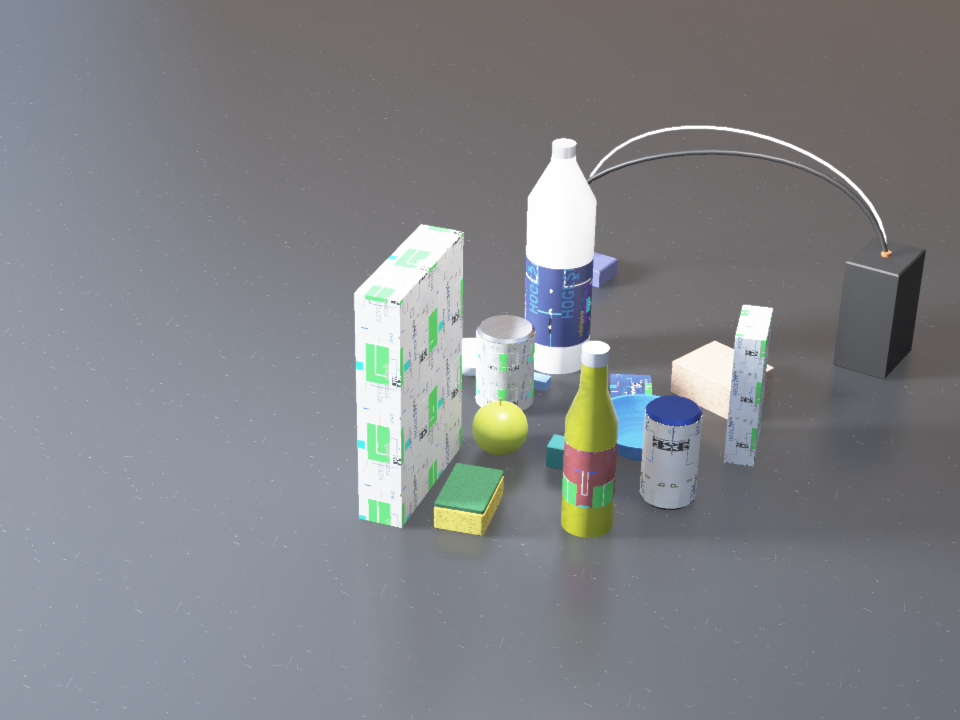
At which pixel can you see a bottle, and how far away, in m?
(560, 262), 2.326 m

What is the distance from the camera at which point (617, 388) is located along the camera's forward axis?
237.2 cm

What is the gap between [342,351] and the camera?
2.452m

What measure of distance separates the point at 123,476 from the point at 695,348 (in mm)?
798

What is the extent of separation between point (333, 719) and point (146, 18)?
222.3 centimetres

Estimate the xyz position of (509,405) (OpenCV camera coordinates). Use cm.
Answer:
(3.6, 5.6, 220.8)

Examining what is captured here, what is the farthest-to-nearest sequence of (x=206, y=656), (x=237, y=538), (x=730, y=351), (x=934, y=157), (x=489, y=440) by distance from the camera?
(x=934, y=157) > (x=730, y=351) > (x=489, y=440) > (x=237, y=538) > (x=206, y=656)

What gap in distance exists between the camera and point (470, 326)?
99.22 inches

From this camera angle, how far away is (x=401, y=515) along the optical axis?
207.3 centimetres

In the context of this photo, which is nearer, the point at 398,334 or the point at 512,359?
the point at 398,334

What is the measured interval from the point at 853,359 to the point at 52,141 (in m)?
1.451

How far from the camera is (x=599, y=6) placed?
3784 millimetres

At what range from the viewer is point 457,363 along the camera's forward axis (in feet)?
7.104

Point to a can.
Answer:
(670, 452)

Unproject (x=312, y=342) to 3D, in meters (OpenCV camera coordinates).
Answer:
(-0.229, -0.024, 2.473)

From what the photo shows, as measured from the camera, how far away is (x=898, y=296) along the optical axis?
235.1cm

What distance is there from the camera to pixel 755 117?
10.621 feet

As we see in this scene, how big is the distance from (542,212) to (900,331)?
1.679 feet
